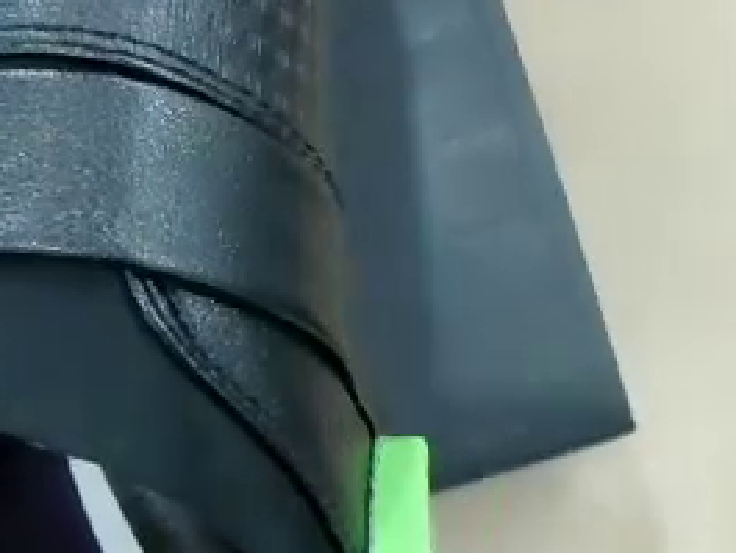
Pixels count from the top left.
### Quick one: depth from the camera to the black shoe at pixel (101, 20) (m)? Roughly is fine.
I'd say 0.10 meters.

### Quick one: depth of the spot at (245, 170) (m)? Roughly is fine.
I'd say 0.11 meters.

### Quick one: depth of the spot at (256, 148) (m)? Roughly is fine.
I'd say 0.11 meters.

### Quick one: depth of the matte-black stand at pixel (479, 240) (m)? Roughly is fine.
I'd say 0.32 meters.

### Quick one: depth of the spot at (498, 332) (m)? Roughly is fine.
I'd say 0.32 meters.

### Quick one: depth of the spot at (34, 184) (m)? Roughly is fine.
I'd say 0.09 meters.

